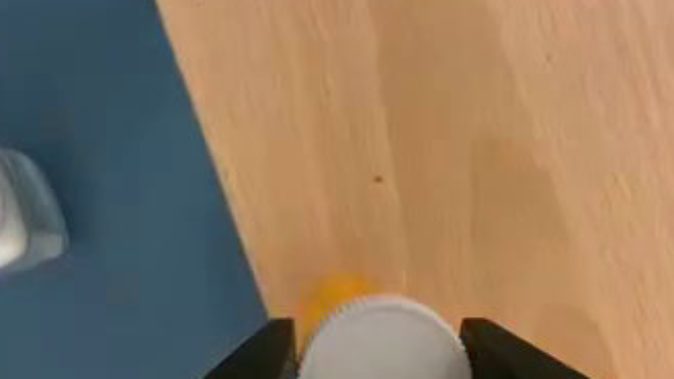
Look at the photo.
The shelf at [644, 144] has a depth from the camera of 18 cm.
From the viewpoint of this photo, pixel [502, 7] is 18 cm away.
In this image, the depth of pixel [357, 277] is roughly 17 cm.
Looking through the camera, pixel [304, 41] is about 17 cm away.
